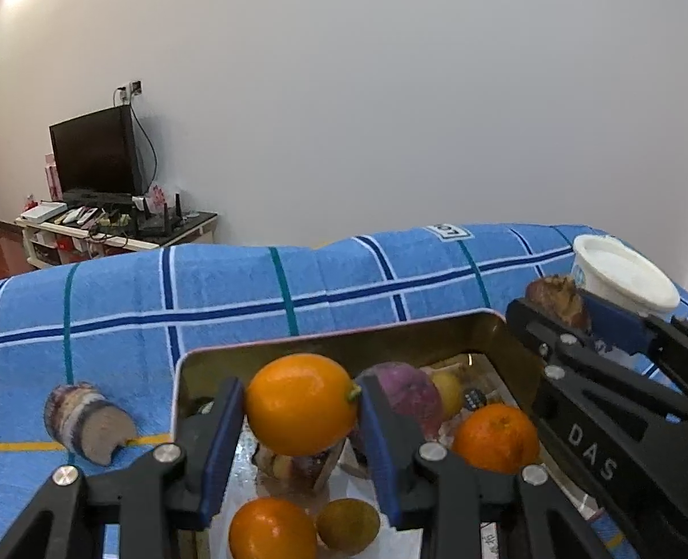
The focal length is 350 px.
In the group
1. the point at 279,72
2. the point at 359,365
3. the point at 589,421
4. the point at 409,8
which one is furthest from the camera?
the point at 279,72

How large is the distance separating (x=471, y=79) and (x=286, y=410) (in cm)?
112.3

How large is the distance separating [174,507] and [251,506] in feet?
0.241

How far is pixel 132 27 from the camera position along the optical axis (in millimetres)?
1103

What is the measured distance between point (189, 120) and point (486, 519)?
1.570m

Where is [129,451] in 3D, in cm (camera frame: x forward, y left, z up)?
(15.3, 12.0, -9.8)

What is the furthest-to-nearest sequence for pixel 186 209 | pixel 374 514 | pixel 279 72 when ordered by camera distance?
pixel 186 209 → pixel 279 72 → pixel 374 514

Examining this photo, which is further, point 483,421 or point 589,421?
point 483,421

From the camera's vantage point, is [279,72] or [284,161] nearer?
[279,72]

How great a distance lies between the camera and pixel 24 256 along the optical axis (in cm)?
200.1

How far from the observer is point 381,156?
1.129 m

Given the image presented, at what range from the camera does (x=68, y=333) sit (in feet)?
0.589

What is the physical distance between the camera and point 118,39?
1.147 metres

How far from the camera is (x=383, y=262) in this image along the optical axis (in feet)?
0.846

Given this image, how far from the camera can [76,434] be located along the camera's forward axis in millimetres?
128

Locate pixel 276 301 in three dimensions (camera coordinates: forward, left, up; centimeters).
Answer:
(22.8, 4.4, -1.4)

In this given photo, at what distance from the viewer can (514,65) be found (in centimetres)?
83.2

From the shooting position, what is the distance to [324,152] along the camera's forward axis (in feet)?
3.882

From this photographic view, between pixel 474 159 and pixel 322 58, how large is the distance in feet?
1.970

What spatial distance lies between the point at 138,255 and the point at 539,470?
261 mm

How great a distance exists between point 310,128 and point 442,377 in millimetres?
1142

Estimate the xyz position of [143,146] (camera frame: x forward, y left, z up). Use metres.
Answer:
(1.387, 0.936, 0.657)

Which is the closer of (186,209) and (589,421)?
(589,421)
